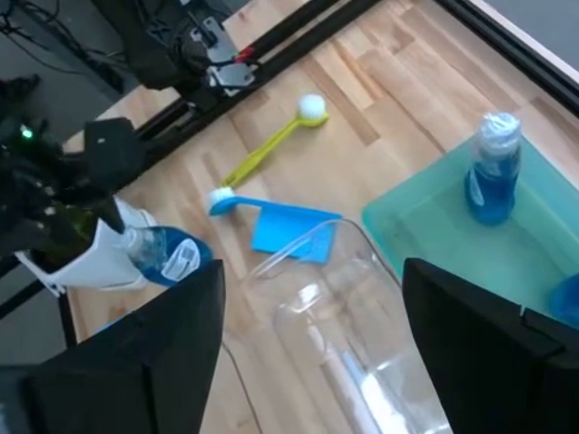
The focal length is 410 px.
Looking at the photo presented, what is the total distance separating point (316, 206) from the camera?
1.790 ft

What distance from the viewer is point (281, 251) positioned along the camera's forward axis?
53.0cm

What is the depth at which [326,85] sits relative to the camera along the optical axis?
608mm

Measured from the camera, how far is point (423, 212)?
49.1 cm

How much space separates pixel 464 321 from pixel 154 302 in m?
0.060

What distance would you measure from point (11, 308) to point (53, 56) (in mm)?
1184

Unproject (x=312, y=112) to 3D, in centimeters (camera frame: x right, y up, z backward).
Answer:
(3.2, 14.5, -56.3)

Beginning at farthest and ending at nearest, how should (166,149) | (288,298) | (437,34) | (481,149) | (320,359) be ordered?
(166,149) > (437,34) > (288,298) > (320,359) > (481,149)

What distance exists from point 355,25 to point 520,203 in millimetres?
368

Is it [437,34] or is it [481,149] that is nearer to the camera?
[481,149]

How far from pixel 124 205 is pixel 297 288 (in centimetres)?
25.8

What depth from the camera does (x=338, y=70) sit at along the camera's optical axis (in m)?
0.609

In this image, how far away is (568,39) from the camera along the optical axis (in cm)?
137.7

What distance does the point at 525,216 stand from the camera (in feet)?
1.472

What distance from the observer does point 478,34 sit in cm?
54.2

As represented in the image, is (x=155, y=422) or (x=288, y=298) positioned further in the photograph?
(x=288, y=298)

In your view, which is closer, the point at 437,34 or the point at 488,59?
the point at 488,59

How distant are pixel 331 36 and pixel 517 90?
286mm

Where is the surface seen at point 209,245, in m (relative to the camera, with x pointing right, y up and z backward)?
(-0.116, -0.040, -0.586)

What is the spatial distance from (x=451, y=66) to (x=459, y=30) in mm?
60

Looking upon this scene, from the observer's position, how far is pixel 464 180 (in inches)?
19.09

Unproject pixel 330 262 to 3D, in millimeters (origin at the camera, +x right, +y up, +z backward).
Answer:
(51, -57, -512)

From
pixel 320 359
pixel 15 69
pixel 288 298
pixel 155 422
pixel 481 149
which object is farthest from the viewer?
pixel 15 69
